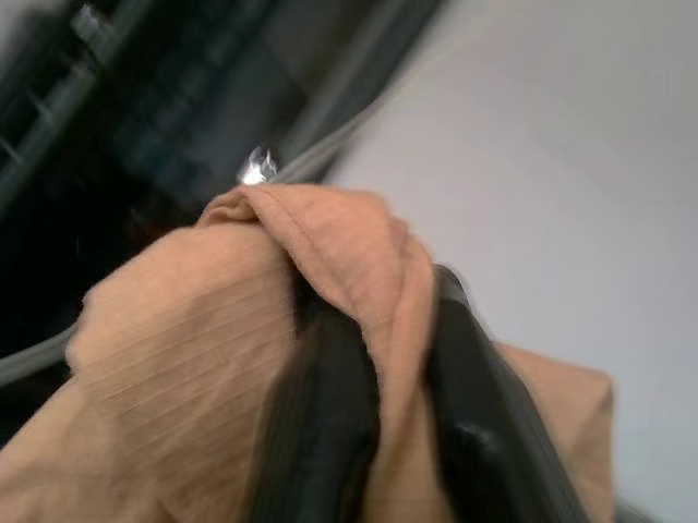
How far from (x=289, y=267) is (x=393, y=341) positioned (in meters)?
0.030

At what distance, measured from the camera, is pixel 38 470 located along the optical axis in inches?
3.42

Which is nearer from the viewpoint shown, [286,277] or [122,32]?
[286,277]

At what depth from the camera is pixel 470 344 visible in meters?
0.065

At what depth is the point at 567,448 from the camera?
0.076 m

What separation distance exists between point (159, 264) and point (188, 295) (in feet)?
0.041

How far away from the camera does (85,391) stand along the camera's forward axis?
0.071m

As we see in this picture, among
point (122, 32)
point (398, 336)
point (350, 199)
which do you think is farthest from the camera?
point (122, 32)

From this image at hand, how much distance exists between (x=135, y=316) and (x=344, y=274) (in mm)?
37

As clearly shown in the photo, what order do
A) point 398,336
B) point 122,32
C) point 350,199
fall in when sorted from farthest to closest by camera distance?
point 122,32
point 350,199
point 398,336

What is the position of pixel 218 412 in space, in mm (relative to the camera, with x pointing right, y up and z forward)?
(-22, -27, 74)

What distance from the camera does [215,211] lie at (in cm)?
9.6

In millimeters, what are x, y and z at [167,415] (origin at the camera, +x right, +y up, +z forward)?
(-29, -27, 71)

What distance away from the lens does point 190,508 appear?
7.5cm

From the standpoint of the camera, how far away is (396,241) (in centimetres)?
8.0

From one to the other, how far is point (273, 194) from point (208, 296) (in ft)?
0.079

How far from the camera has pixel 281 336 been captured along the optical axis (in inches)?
3.21

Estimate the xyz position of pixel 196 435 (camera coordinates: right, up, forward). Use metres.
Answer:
(-0.025, -0.030, 0.073)

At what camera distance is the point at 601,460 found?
7.7 centimetres

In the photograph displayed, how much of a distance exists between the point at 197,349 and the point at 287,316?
0.055 ft

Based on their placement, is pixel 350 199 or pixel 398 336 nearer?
pixel 398 336

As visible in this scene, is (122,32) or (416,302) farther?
(122,32)
